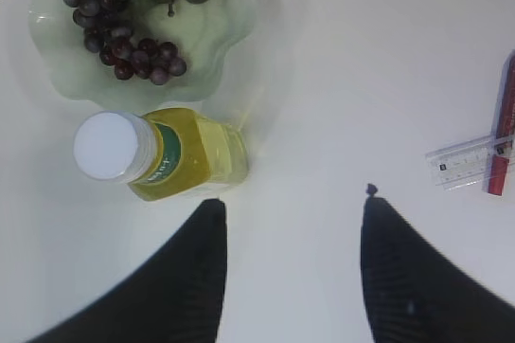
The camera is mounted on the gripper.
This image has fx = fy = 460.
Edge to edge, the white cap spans 1.7 in.
